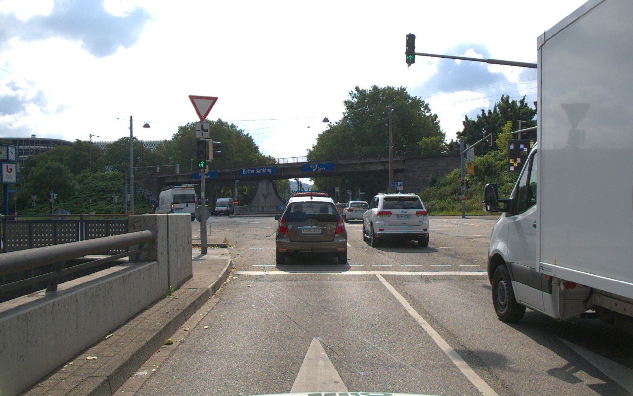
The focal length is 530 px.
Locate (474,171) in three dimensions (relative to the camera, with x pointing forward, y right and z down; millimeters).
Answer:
(54895, 15793, -2262)

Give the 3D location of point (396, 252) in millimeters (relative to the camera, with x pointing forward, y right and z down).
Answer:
(15029, 2110, 1553)

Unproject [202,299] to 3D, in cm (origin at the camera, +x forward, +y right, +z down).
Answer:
(744, -167, 140)

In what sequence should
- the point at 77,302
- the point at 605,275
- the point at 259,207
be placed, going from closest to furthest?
1. the point at 605,275
2. the point at 77,302
3. the point at 259,207

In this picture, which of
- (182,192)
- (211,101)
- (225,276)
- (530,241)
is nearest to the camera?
(530,241)

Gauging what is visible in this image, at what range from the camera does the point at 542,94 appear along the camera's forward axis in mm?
5397

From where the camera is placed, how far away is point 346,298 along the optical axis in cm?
801

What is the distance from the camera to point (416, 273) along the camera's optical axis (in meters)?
10.9

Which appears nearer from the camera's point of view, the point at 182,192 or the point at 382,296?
the point at 382,296

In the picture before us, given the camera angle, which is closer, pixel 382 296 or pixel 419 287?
pixel 382 296

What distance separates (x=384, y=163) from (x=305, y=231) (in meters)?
53.9

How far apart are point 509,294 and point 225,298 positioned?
159 inches

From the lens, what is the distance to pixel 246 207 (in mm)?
73356

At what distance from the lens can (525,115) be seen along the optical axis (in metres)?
5.81

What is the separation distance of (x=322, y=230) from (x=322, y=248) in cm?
45

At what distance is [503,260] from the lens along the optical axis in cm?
684

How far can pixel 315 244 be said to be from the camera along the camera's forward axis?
12988mm

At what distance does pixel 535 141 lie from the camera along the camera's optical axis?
560cm

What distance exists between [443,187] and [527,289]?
163ft

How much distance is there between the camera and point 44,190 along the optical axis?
79.7 meters

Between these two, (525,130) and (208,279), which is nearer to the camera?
(525,130)

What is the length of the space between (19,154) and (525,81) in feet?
124

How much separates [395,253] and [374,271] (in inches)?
140
